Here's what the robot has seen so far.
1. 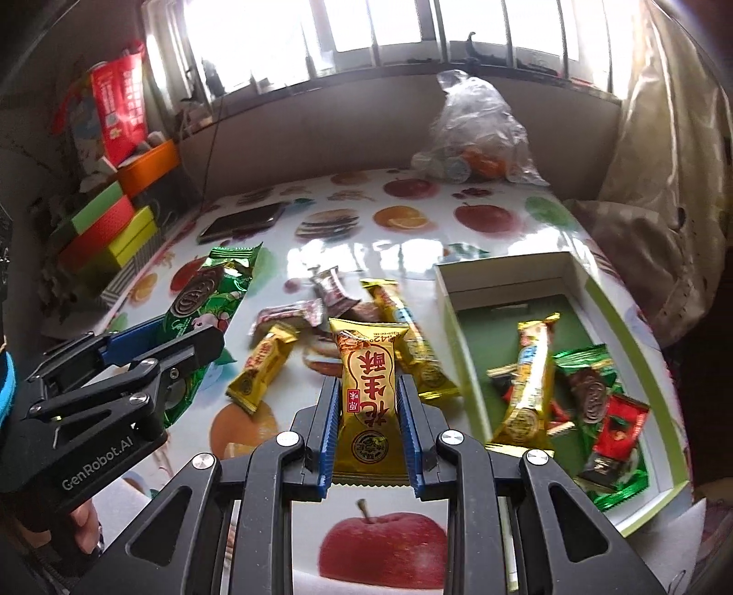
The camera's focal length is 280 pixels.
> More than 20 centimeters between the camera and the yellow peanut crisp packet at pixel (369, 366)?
No
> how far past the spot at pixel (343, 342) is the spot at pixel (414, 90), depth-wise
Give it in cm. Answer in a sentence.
Relative to the spot at pixel (343, 342), the spot at pixel (414, 90) is further back by 30.5 centimeters.
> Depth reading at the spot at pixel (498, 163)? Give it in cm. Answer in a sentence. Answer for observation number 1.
The estimated depth of the spot at pixel (498, 163) from the camera is 38.9 centimeters.
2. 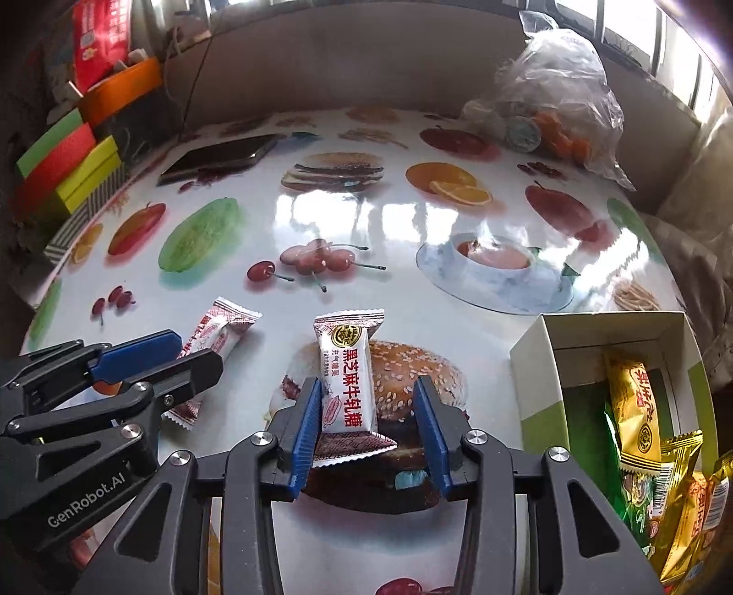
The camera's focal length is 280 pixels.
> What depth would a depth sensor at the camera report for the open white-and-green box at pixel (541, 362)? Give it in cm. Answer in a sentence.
The camera is separated from the open white-and-green box at pixel (541, 362) by 10.0 centimeters.
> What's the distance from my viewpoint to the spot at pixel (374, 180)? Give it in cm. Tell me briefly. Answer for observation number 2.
The spot at pixel (374, 180) sits 22.4 centimeters from the camera.
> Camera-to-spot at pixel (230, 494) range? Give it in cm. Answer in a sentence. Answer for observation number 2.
The distance from the camera to the spot at pixel (230, 494) is 5.2 centimeters.
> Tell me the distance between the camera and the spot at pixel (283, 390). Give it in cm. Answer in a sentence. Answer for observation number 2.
The z-distance from the camera to the spot at pixel (283, 390) is 12.8 centimeters.
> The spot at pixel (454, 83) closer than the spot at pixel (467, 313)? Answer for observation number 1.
No
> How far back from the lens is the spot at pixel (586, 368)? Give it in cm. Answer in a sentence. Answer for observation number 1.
Seen from the camera, the spot at pixel (586, 368) lies at a depth of 16.2 centimeters.
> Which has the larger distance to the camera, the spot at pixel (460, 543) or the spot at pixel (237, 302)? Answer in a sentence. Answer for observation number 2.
Ranking the spot at pixel (460, 543) and the spot at pixel (237, 302) by depth, the farther comes out as the spot at pixel (237, 302).
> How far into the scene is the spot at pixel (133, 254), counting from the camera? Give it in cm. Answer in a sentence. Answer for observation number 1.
Relative to the camera, the spot at pixel (133, 254) sits at a depth of 43.0 centimeters.
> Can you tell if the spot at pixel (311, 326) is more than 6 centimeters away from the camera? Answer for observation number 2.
Yes
